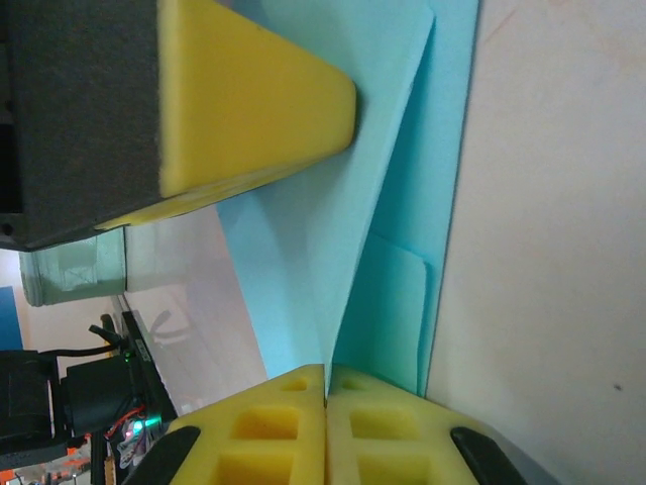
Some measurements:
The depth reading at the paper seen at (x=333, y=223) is 9.7cm.
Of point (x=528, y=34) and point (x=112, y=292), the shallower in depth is point (x=528, y=34).
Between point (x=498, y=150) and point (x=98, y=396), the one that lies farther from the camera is point (x=98, y=396).
